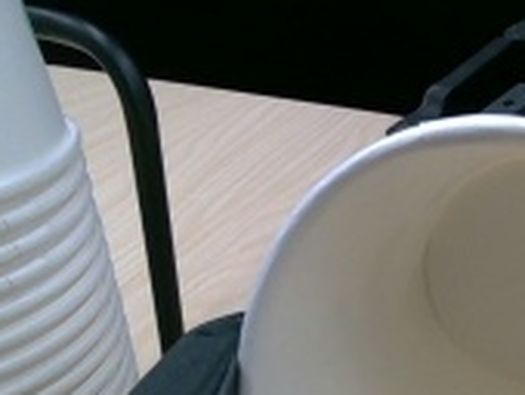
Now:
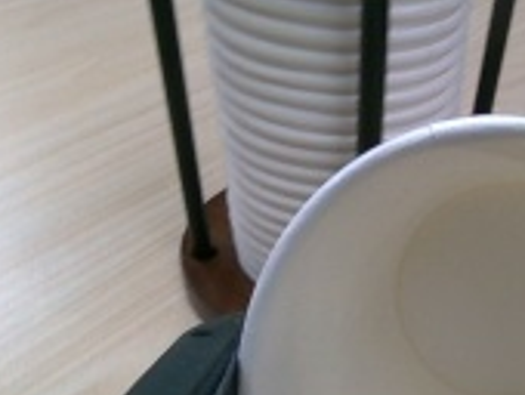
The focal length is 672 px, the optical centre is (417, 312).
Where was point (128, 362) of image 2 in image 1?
out of view
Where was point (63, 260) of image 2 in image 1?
out of view
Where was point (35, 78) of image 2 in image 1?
out of view
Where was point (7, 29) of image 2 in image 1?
out of view
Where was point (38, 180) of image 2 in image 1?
out of view
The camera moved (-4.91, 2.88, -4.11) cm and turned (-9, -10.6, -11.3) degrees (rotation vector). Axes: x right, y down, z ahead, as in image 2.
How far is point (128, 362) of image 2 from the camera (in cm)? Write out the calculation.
Match in image 1: out of view, so can't triangulate
Depth by eye ≈ 20.4 cm
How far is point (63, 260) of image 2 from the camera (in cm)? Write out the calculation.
Match in image 1: out of view, so can't triangulate
Depth by eye ≈ 23.4 cm
